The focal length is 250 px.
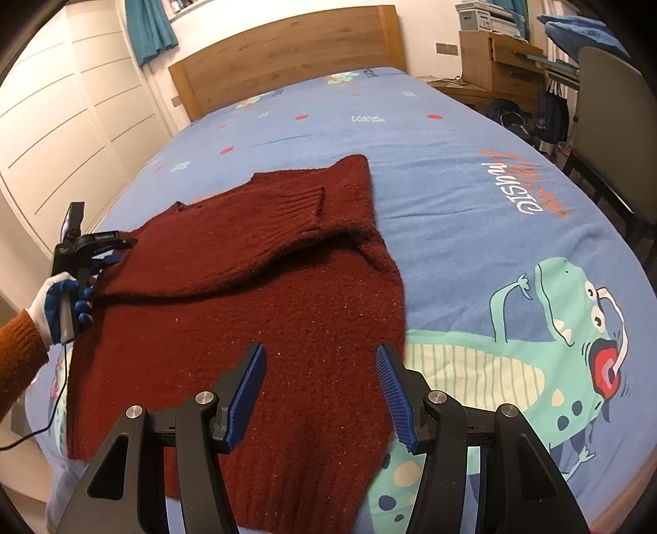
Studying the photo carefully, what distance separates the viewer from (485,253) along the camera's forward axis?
0.229 metres

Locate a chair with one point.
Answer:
(608, 123)

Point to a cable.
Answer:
(54, 410)

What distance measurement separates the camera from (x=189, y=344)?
0.217 meters

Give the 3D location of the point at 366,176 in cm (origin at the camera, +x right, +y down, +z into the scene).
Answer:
(5.1, -13.0, 30.2)

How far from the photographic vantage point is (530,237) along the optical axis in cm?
22.5

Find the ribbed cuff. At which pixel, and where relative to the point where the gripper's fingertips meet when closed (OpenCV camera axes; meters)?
[300, 206], offset (-0.031, -0.125, 0.168)

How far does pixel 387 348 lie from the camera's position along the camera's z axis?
4.19 inches

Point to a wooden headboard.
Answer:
[288, 54]

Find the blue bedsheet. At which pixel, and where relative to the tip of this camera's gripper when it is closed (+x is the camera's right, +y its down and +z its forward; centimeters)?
[452,173], offset (19.3, -20.0, 20.3)

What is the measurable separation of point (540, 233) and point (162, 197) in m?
0.755

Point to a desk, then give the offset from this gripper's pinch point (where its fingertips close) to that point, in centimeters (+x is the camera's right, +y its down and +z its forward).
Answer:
[448,87], offset (71.2, -115.0, 90.2)

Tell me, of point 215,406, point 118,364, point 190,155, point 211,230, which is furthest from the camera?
point 190,155

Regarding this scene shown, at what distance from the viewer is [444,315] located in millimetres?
200

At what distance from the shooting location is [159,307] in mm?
259

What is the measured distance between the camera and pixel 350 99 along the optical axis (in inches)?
28.53

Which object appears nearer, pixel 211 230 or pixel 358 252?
pixel 358 252

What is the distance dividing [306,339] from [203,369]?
100 millimetres

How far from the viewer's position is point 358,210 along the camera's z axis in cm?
25.5

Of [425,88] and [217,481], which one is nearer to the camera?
[217,481]

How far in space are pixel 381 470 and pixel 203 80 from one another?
81.15 inches

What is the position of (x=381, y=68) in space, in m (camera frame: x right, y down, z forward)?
(0.346, -1.308, 1.151)

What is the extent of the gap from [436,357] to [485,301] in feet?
0.236
